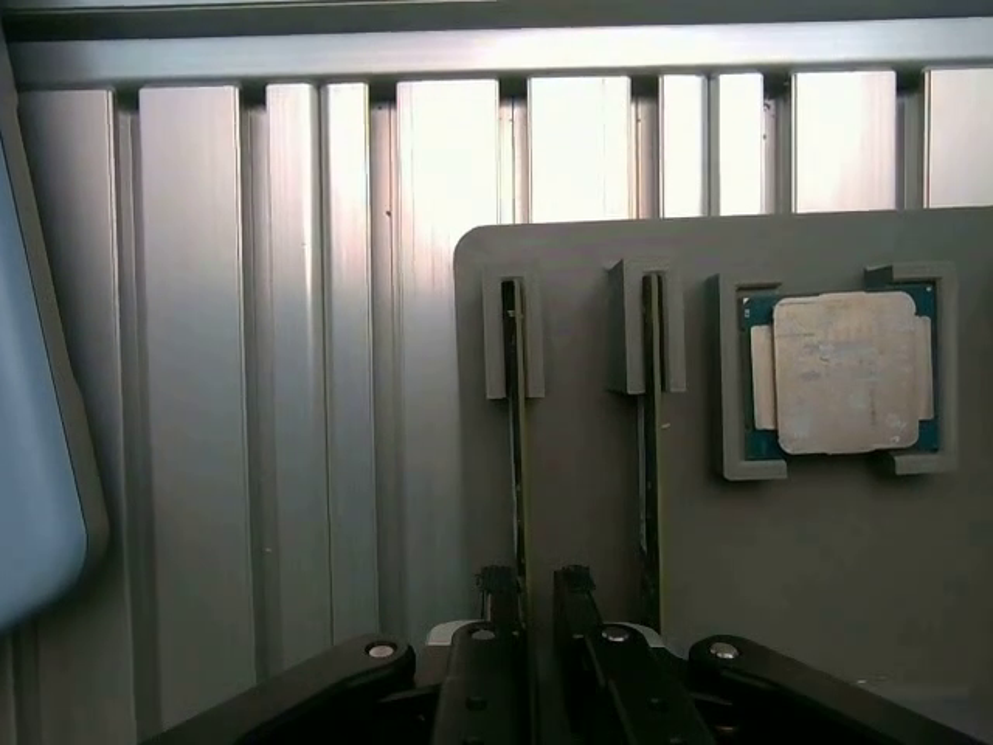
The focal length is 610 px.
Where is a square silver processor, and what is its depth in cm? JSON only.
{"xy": [843, 373], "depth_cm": 16.3}
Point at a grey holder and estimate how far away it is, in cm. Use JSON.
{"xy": [590, 512], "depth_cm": 18.0}
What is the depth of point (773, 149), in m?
0.185
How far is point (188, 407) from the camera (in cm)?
19.1
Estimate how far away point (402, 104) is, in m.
0.187
